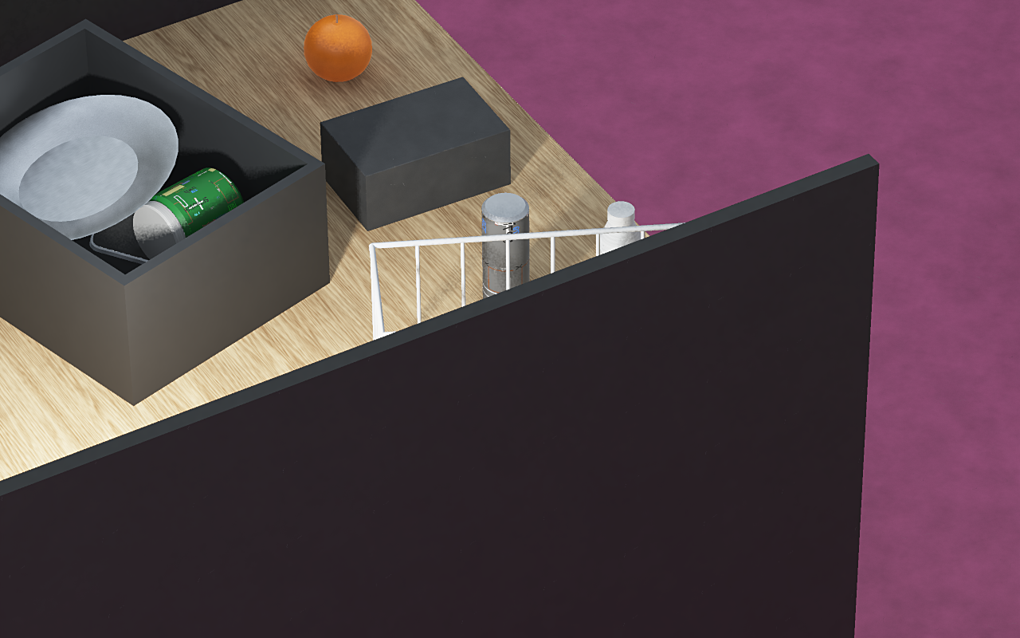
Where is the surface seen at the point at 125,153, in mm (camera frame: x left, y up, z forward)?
(437, 188, 5289)

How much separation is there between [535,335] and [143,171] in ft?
2.376

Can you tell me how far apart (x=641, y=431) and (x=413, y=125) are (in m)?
0.664

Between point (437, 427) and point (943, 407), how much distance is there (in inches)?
65.82

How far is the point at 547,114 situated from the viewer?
6760mm

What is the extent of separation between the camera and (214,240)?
509.8 centimetres

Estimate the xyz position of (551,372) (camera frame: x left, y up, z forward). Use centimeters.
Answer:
(-4.2, -5.4, 474.9)

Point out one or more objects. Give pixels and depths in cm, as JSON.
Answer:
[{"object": "jar", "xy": [184, 210], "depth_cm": 518.0}, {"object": "plate", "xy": [88, 162], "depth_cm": 529.4}]

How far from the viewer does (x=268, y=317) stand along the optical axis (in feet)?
17.169

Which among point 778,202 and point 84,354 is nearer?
point 778,202

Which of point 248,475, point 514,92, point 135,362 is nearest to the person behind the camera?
point 248,475

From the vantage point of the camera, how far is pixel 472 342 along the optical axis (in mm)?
4664

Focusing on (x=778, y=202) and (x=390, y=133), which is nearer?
(x=778, y=202)

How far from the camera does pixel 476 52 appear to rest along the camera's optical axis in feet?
22.574

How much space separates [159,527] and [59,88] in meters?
0.964

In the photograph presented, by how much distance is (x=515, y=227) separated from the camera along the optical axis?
16.962ft

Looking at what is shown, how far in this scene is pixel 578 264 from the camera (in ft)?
15.446

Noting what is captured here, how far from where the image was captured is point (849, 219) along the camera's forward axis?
4.859 m
